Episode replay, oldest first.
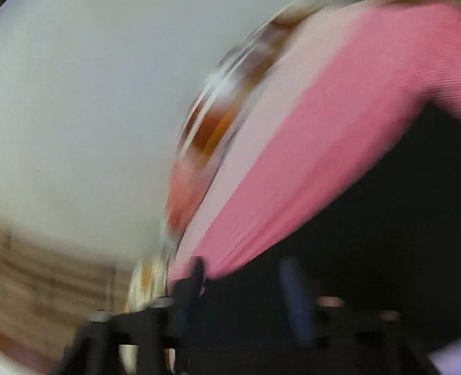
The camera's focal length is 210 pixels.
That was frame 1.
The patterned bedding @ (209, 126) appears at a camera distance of fifty-six centimetres.
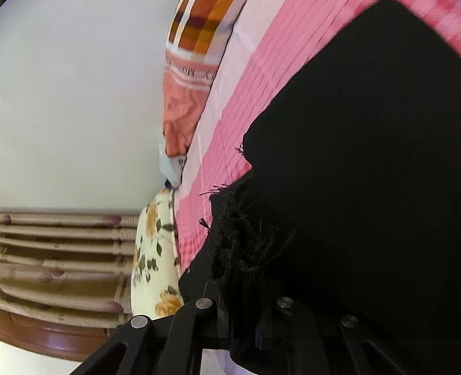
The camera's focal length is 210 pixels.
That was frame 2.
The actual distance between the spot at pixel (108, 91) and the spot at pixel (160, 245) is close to sixty centimetres.
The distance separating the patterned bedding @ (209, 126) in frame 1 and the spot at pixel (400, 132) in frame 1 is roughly forty-eight centimetres.
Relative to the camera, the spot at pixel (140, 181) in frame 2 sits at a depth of one hundred two centimetres.
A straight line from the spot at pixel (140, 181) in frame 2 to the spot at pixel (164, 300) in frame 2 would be sixty-one centimetres long.
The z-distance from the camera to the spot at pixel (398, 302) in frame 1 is ten centimetres.
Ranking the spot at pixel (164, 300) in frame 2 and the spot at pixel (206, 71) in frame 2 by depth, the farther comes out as the spot at pixel (164, 300) in frame 2.
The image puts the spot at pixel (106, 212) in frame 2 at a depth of one hundred nineteen centimetres.
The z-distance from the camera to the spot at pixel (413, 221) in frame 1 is twelve centimetres.
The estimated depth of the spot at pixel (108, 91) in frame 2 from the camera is fifty-seven centimetres.
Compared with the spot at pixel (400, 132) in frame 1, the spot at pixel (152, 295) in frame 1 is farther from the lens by seventy centimetres.
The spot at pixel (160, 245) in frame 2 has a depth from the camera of seventy-seven centimetres.
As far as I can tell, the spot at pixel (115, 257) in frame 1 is one hundred eighteen centimetres from the camera.
